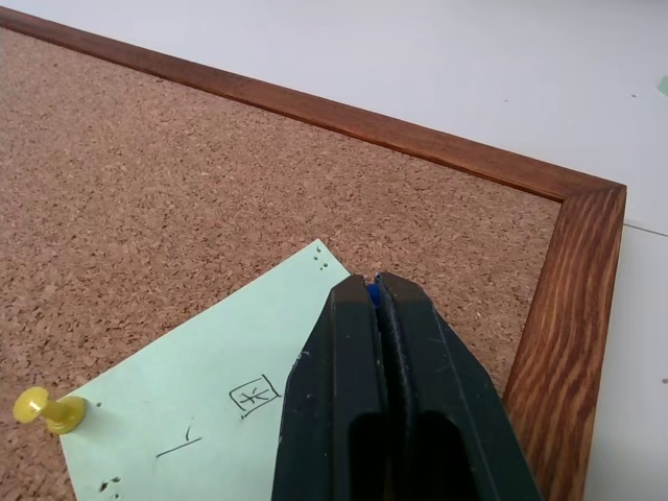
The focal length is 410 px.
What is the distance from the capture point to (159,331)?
10.5 cm

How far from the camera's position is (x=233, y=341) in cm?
10.3

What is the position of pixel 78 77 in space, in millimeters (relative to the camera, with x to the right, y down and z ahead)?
(-124, -86, 202)

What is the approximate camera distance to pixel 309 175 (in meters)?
0.15

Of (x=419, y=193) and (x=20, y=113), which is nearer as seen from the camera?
(x=419, y=193)

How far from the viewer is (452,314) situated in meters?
0.11

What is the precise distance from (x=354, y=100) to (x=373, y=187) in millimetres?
81

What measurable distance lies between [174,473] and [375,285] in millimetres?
58

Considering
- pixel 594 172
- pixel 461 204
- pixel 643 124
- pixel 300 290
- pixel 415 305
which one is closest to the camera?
pixel 415 305

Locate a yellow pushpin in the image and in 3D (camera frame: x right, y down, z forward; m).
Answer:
[48, 409], at (-0.057, 0.032, 0.082)

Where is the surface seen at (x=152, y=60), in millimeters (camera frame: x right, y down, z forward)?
(-91, -100, 211)

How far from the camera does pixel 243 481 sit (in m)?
0.08

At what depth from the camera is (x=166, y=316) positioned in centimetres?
10.8

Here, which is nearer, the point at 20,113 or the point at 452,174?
the point at 452,174

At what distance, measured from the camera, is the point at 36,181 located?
0.15 meters

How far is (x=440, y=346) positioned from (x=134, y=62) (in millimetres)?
217

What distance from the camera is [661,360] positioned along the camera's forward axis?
0.11 m
